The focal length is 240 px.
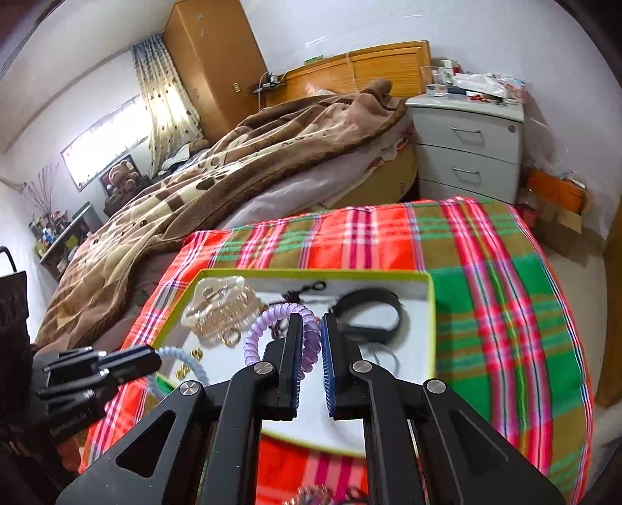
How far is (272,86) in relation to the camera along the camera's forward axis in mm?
1479

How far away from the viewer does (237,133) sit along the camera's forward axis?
1196 mm

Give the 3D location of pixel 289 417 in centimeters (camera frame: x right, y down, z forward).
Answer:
(-0.6, 4.9, 6.4)

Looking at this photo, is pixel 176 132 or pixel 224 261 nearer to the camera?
pixel 224 261

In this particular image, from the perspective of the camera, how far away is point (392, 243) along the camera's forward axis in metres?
0.267

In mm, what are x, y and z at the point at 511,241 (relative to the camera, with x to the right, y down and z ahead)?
(244, -23, 212)

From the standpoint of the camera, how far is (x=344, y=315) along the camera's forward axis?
0.730 feet

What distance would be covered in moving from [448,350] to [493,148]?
69.4 centimetres

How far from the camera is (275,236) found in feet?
1.151

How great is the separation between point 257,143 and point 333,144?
0.499m

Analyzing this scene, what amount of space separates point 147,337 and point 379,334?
31.5cm

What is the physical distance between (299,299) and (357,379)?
0.587 ft

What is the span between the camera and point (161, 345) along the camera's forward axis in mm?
232

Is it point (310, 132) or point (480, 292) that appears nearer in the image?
point (480, 292)

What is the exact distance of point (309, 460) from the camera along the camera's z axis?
5.31 inches

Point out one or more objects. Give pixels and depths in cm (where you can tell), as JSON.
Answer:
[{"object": "tray", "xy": [430, 311], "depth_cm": 17.6}, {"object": "purple spiral hair tie", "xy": [268, 323]}]

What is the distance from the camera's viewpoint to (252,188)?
1.818 ft
